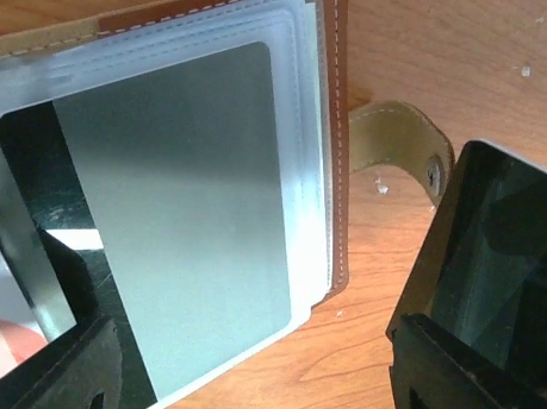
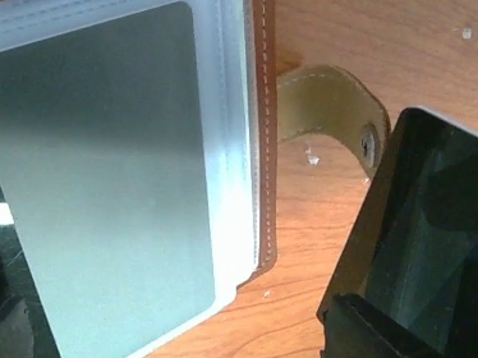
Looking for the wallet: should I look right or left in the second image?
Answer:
left
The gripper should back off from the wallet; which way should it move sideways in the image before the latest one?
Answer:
right
